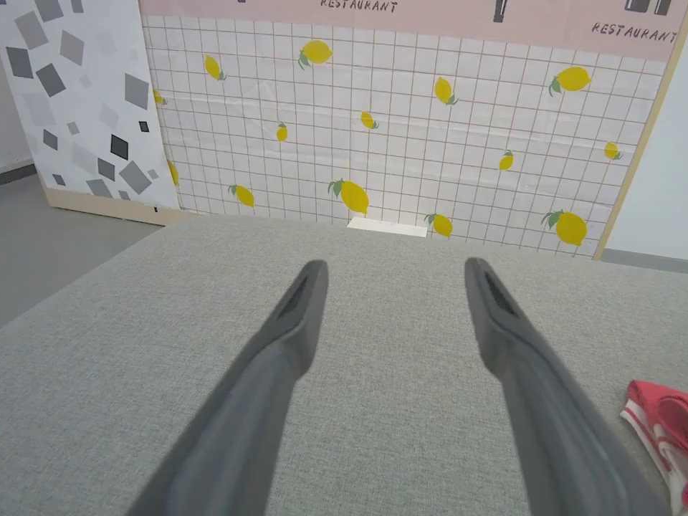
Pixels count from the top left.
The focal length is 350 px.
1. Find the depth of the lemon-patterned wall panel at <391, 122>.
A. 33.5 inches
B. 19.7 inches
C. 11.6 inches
A. 33.5 inches
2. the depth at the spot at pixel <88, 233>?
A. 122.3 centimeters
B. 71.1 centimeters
A. 122.3 centimeters
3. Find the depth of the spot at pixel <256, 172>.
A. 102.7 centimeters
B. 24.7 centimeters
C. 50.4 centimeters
A. 102.7 centimeters
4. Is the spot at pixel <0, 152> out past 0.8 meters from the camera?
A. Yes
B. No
A. Yes
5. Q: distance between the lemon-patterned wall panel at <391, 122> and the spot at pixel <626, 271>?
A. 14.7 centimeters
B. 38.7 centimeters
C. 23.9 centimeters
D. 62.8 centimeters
D. 62.8 centimeters
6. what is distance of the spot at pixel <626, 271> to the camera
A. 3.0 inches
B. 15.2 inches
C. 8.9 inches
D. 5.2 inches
B. 15.2 inches
